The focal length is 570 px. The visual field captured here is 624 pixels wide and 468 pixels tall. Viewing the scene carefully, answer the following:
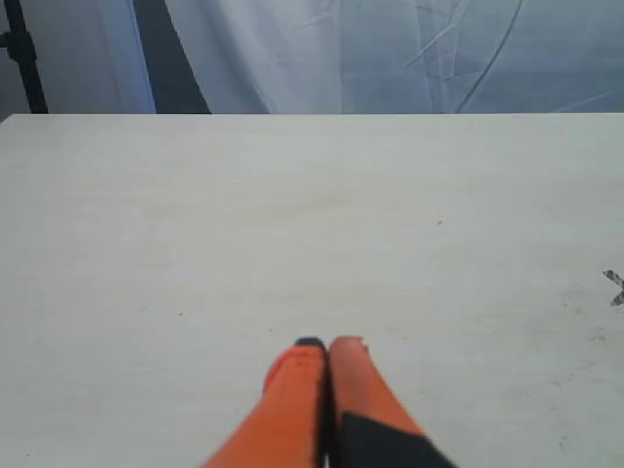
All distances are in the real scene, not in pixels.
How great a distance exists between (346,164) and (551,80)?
0.372 metres

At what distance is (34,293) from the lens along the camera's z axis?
42.2cm

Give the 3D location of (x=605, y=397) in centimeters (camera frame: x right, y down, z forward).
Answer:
(16.7, 9.3, 32.6)

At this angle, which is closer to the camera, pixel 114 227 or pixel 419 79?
pixel 114 227

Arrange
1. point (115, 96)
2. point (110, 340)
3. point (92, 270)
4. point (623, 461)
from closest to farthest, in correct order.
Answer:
point (623, 461), point (110, 340), point (92, 270), point (115, 96)

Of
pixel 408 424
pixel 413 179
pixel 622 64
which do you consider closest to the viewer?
pixel 408 424

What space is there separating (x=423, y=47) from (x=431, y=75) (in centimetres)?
4.0

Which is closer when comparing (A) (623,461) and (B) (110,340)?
(A) (623,461)

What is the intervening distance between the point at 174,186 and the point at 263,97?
32.9 cm

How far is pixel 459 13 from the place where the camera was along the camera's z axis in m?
0.734

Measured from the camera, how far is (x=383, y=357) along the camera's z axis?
0.356 m

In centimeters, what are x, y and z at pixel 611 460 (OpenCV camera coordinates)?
(15.3, 11.5, 29.4)

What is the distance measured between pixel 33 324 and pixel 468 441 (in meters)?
0.290

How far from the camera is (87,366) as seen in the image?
362 millimetres

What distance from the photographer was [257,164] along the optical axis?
1.899 ft

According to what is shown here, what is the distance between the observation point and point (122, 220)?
49.9 cm

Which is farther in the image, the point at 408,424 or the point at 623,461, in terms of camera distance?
the point at 623,461

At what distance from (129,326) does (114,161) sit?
26.0cm

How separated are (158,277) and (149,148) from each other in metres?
0.232

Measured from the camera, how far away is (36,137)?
25.55 inches

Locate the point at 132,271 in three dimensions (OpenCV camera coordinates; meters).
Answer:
(-0.136, 0.029, 0.440)

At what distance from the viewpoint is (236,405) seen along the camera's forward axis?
332mm

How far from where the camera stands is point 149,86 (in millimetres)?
1019
